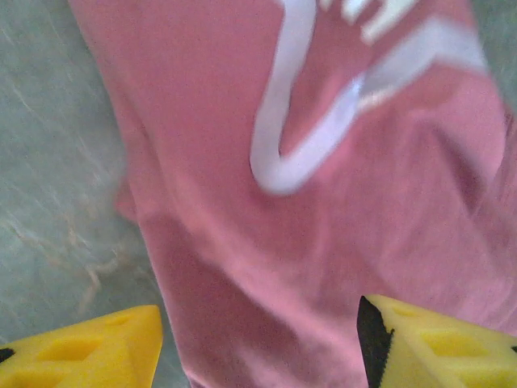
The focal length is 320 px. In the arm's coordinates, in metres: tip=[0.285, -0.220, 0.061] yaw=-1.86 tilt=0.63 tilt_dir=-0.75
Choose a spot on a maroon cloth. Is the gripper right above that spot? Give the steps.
Maroon cloth: at (406, 216)
Going straight down, the gripper lands at: (230, 288)
Offset right in the picture ≈ 0.085 m
Offset up in the picture ≈ 0.030 m
Picture right, in the arm's axes = (cos(yaw), sin(yaw)) = (cos(-1.86), sin(-1.86)) = (-0.285, -0.958)
Picture up, in the arm's axes = (-sin(yaw), cos(yaw)) = (0.958, -0.285)
Move = offset right × picture right + offset up × picture up = 0.085 × (-0.285, -0.958) + 0.030 × (0.958, -0.285) = (0.005, -0.090) m
Target = tip + move = (0.285, -0.220) + (0.005, -0.090) = (0.290, -0.310) m
Distance to move = √(0.005² + (-0.090)²) = 0.090 m
Lined up (within 0.02 m)? 0.090 ≥ 0.02, so no
